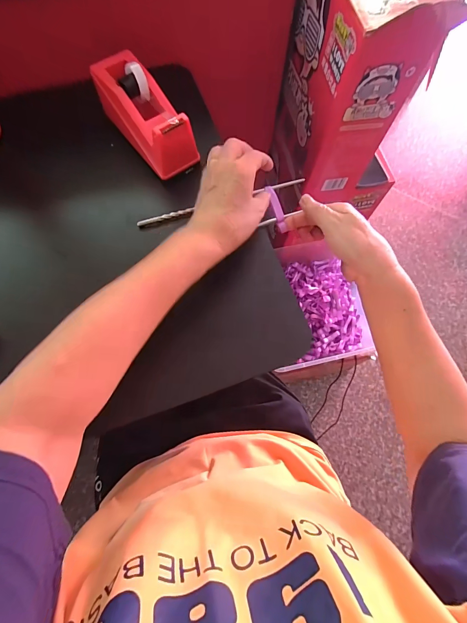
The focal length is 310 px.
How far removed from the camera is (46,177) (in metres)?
0.532

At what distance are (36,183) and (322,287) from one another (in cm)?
64.7

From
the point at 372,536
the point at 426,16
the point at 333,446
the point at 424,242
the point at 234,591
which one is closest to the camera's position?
the point at 234,591

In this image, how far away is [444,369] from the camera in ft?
1.016

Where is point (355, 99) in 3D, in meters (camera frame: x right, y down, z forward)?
(0.167, -0.290, 0.420)

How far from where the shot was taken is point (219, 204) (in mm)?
305

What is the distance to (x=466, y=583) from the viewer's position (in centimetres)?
20.0

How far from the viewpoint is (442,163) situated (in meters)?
1.512

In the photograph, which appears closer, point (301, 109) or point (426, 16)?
point (426, 16)

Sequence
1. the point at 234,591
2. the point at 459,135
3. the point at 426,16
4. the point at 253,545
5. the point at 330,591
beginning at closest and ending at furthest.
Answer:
the point at 330,591
the point at 234,591
the point at 253,545
the point at 426,16
the point at 459,135

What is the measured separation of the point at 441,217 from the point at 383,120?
117.0 cm

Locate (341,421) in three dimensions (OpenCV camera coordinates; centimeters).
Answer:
(37.0, 37.7, 104.8)

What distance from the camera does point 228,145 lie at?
1.116 feet

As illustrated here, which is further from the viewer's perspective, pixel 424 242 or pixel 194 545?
pixel 424 242

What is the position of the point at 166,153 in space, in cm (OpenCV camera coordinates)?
(-8.1, -19.1, 37.2)

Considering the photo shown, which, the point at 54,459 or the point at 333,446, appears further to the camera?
the point at 333,446

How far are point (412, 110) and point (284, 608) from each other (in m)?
2.233

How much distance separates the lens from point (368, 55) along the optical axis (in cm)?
36.7

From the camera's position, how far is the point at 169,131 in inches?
13.82

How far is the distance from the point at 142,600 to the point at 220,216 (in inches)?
11.73

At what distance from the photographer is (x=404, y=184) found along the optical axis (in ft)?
4.702

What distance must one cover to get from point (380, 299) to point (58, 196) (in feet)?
1.841

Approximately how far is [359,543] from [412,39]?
21.01 inches
